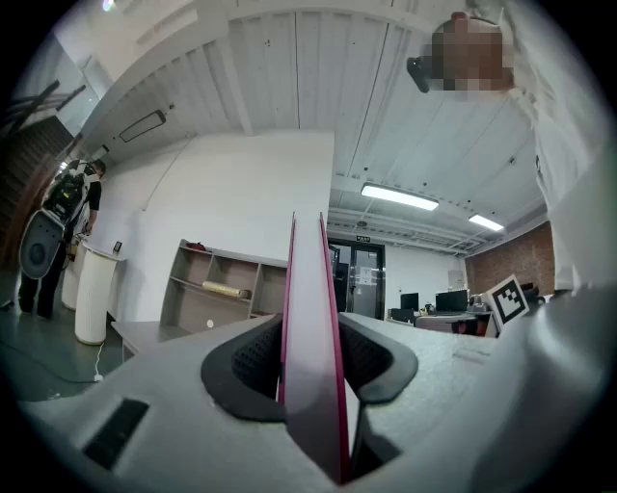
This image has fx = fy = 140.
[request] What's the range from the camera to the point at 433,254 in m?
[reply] 3.74 m
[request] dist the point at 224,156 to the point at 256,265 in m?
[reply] 1.29 m
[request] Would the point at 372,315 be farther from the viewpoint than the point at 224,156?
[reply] yes
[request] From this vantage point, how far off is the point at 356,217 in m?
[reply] 2.90 m
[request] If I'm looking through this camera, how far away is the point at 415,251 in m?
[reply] 3.76 m
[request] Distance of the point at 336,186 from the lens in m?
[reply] 2.12 m
